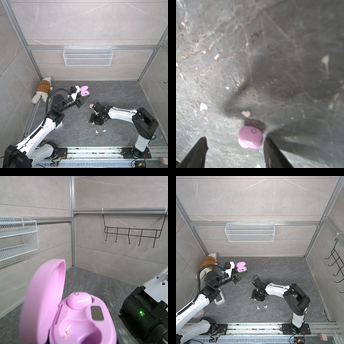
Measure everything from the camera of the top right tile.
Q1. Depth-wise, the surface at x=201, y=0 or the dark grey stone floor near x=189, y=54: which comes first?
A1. the surface at x=201, y=0

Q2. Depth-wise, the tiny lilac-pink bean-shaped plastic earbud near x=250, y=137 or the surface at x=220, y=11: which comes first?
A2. the surface at x=220, y=11

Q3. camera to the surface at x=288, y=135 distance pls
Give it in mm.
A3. 91 mm

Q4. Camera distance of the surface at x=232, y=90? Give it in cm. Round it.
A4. 9 cm

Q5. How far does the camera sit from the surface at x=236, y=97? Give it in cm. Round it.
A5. 9 cm

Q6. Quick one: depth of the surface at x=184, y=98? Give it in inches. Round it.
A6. 4 in

